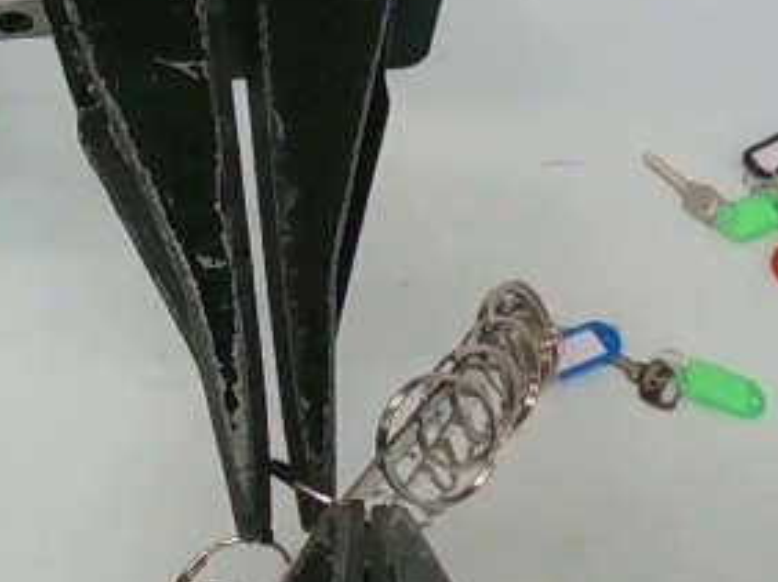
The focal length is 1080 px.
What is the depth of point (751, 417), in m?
0.530
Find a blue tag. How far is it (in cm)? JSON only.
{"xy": [586, 346], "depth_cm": 52.4}
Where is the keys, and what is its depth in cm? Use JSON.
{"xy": [693, 194], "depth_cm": 58.8}
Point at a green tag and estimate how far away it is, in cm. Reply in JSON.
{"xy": [721, 395], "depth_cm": 52.7}
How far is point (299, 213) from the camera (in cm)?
14.2
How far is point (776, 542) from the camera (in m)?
0.501
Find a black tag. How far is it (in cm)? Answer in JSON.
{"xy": [776, 155], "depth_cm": 61.0}
